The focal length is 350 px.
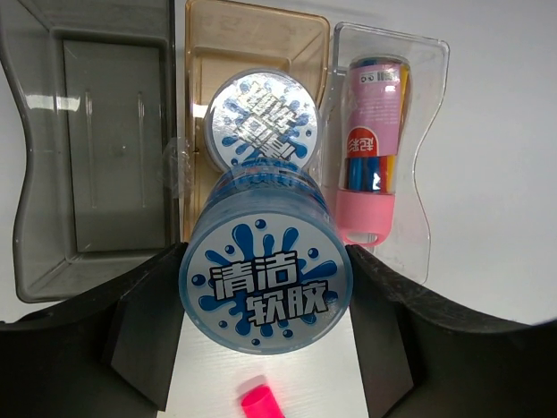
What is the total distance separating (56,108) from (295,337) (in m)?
0.209

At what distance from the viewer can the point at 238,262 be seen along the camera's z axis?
12.2 cm

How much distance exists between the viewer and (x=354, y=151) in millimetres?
246

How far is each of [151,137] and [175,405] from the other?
20.2cm

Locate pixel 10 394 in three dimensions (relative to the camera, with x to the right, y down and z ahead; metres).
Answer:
(-0.042, 0.029, 0.054)

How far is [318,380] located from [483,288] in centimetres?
18.2

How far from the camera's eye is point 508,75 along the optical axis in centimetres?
31.6

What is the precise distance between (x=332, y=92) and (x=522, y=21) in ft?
0.670

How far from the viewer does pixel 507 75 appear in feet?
1.036

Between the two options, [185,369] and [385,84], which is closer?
[385,84]

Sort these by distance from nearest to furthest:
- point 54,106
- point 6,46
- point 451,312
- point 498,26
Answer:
point 451,312, point 6,46, point 54,106, point 498,26

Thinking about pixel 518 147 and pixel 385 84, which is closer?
pixel 385 84

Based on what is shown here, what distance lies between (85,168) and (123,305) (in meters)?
0.184

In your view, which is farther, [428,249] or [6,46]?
[428,249]

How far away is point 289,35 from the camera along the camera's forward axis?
0.714ft

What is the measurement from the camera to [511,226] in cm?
33.5

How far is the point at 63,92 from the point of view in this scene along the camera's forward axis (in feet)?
0.739

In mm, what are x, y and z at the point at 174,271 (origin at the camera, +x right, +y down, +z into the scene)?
(-36, 22, 122)

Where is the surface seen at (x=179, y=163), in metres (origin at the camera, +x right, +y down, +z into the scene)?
(-0.059, -0.027, 0.208)

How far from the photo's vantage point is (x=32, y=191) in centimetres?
18.9

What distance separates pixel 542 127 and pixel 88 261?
0.413m

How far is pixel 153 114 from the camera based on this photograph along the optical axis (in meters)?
0.242

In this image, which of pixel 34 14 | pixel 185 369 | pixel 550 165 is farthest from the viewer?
pixel 550 165
